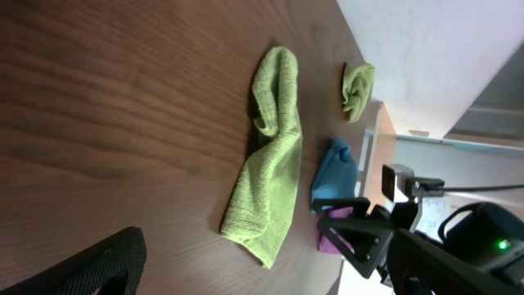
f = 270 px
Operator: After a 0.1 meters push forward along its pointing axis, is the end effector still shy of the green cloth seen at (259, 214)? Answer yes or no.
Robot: Yes.
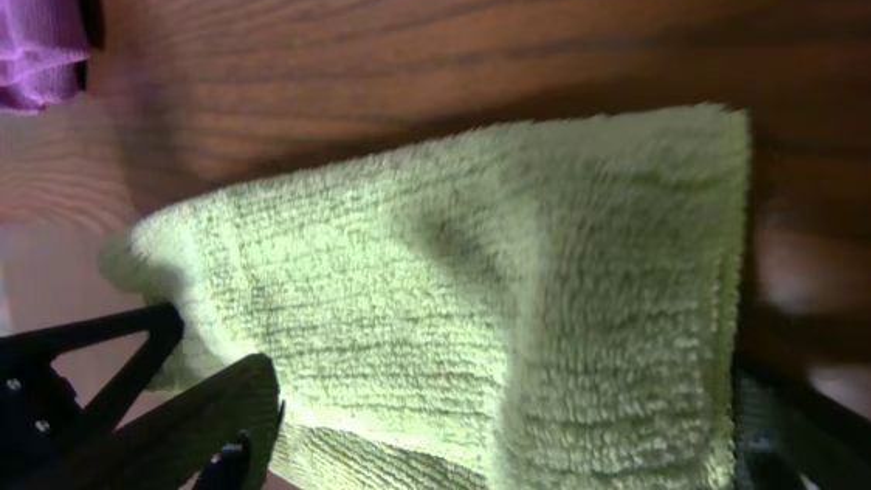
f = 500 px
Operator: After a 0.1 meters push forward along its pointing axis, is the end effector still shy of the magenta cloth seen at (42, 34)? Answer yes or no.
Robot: Yes.
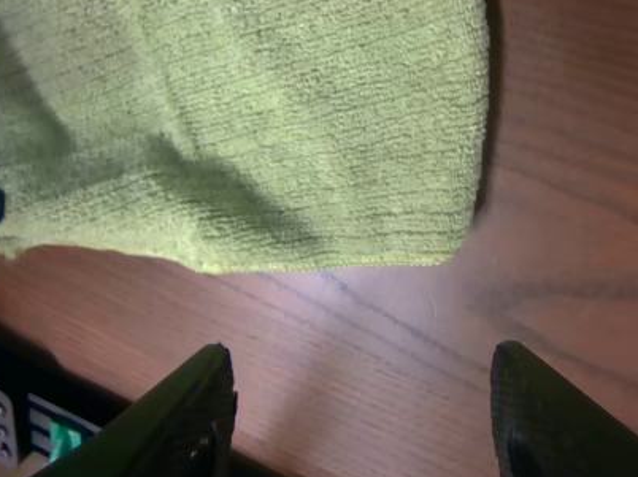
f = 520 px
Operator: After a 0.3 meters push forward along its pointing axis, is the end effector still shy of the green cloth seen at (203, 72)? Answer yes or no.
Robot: No.
